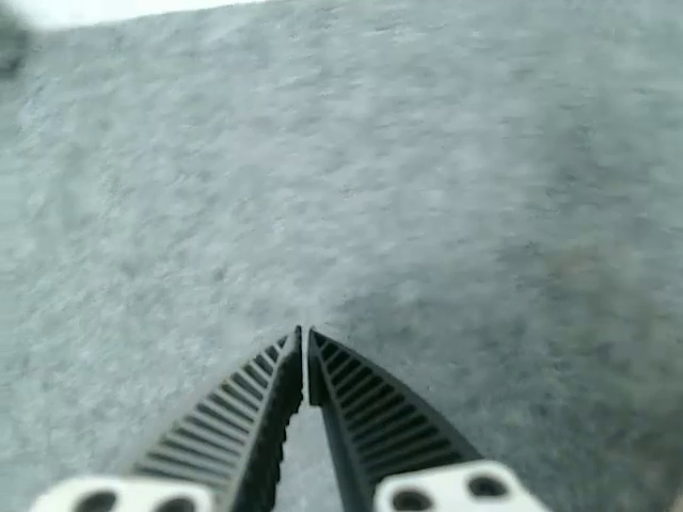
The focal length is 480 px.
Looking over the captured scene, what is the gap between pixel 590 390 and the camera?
0.140m

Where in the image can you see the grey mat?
(448,160)

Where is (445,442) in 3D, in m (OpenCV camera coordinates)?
(0.020, 0.034, 0.086)

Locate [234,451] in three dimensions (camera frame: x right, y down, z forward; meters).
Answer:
(-0.017, 0.035, 0.084)

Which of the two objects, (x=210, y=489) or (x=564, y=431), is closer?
(x=210, y=489)

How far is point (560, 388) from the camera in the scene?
142mm

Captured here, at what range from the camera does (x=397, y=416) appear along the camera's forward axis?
0.092 meters

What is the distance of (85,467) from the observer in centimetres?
16.2

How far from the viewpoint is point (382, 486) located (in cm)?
7.3

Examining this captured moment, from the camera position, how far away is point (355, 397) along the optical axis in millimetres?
98

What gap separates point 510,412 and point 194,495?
0.102 metres

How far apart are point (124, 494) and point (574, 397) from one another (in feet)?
0.402

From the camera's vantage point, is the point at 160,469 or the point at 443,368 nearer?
the point at 160,469

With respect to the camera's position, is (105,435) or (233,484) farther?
(105,435)

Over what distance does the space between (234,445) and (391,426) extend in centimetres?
2.8

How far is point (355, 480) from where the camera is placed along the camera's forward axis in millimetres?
79

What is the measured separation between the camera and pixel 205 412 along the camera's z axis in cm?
9.2
